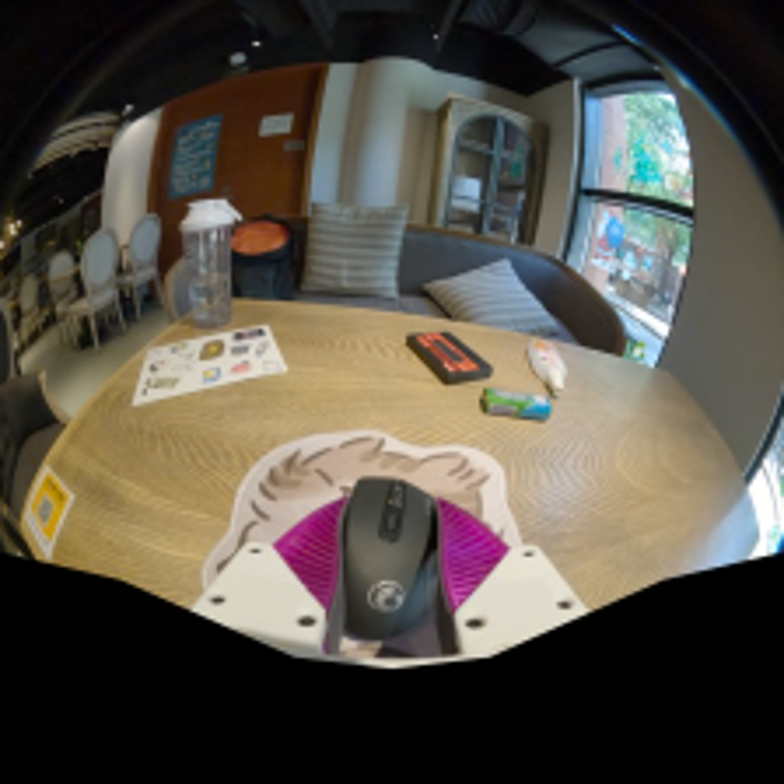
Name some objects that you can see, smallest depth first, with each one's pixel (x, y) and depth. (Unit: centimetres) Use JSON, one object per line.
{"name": "clear plastic bottle", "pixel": [204, 225], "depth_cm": 34.3}
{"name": "green cylindrical tube", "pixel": [498, 404], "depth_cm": 34.3}
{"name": "white sticker sheet", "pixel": [222, 358], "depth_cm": 38.3}
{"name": "black and red case", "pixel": [446, 355], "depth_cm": 42.6}
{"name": "black backpack", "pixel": [271, 278], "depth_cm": 109.6}
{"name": "striped pillow", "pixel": [495, 295], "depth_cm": 117.6}
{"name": "striped pillow", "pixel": [351, 246], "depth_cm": 120.4}
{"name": "wooden glass cabinet", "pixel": [488, 176], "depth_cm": 180.7}

